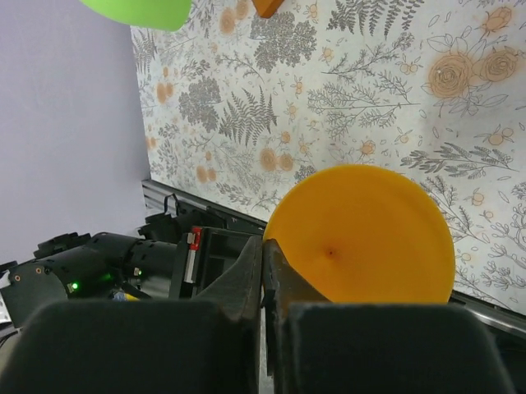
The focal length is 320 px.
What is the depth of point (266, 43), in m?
0.48
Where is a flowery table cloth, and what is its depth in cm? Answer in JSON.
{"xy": [408, 86], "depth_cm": 35.4}
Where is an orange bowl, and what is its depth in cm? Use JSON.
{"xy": [358, 229], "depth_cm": 16.3}
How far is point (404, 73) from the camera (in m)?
0.35
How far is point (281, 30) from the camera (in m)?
0.46
